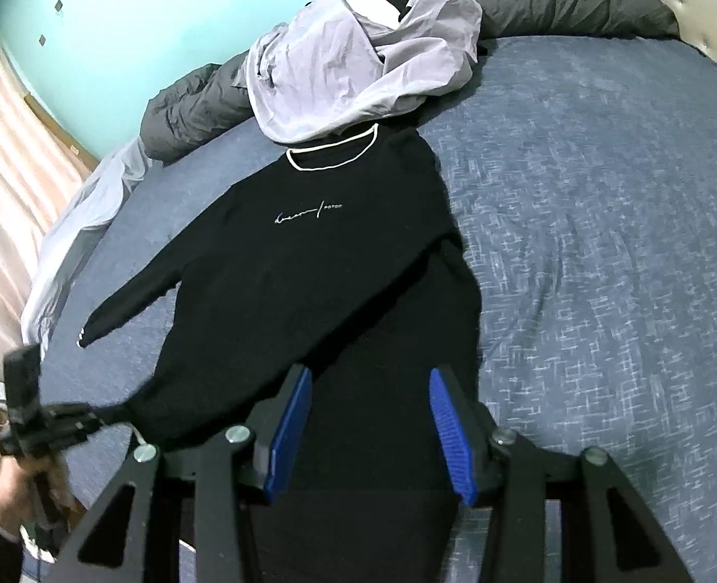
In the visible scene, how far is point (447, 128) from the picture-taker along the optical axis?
42.6 centimetres

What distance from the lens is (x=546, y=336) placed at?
0.734ft

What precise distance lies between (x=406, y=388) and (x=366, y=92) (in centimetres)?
46.1

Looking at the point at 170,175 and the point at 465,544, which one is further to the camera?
the point at 170,175

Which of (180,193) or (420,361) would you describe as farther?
(180,193)

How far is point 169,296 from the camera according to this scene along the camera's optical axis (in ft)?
1.54

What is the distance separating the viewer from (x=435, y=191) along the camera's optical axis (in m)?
0.33

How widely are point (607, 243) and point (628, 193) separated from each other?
0.278ft

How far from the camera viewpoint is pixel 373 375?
257 mm

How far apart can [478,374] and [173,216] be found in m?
0.74

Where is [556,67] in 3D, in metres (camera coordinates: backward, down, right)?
(-0.422, -0.438, 0.379)

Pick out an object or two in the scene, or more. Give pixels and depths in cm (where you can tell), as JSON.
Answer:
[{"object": "crumpled lilac garment", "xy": [356, 69], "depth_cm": 52.1}, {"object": "turquoise wall", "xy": [163, 1]}, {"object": "bed", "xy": [607, 247], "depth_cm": 23.1}, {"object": "dark grey duvet", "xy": [571, 6]}]

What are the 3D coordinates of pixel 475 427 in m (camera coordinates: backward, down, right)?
(-0.079, 0.037, 0.032)

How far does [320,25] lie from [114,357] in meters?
0.78

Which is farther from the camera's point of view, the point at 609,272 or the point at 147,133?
the point at 147,133

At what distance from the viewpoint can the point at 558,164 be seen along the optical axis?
0.30 meters

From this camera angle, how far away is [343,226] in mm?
369

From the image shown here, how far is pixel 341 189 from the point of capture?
1.372ft
